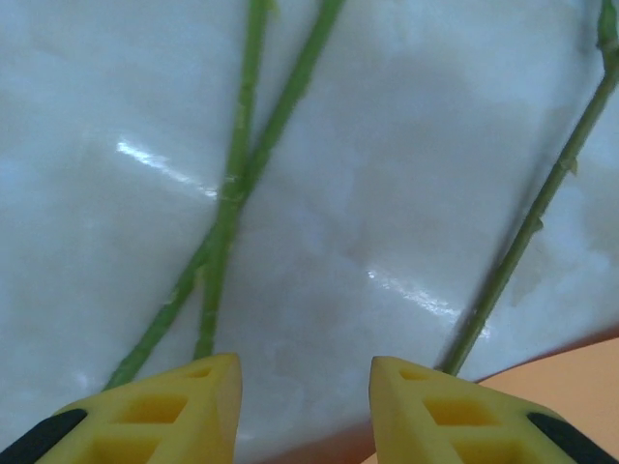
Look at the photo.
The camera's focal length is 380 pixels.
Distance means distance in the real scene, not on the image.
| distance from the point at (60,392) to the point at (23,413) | 0.013 meters |
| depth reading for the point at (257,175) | 0.106 meters |
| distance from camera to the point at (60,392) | 0.114 meters |
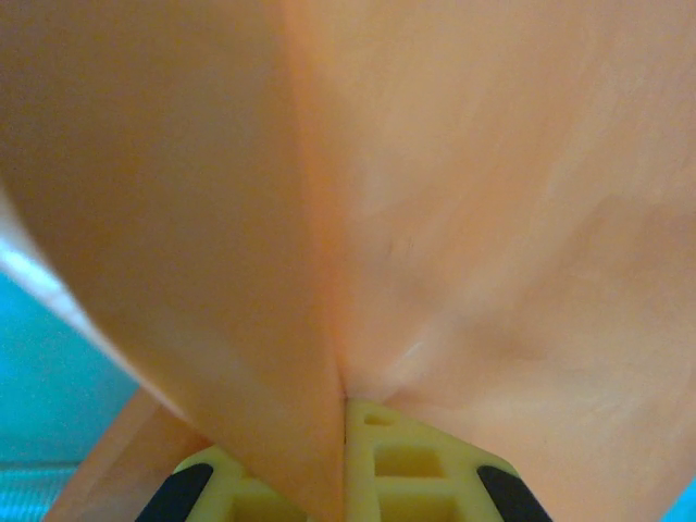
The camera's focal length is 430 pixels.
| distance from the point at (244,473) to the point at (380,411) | 0.030 meters |
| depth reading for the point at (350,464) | 0.065 meters |
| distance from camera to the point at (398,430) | 0.075 meters |
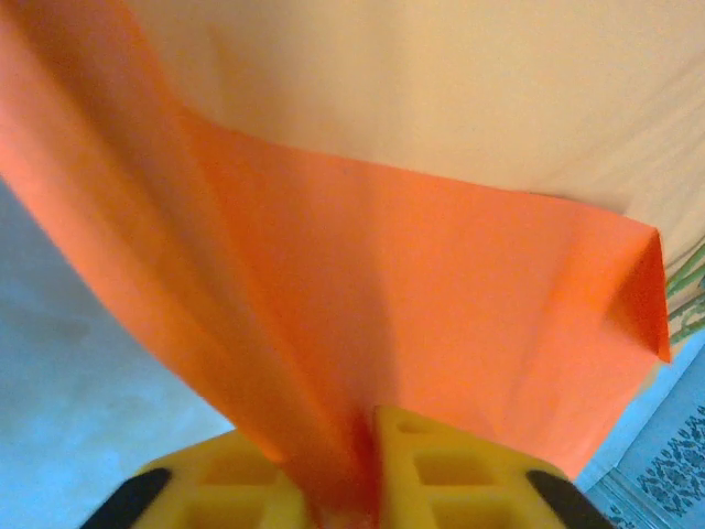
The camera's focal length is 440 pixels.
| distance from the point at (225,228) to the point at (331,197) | 0.025 meters |
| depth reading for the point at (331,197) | 0.096 meters |
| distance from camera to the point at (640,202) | 0.192 meters |
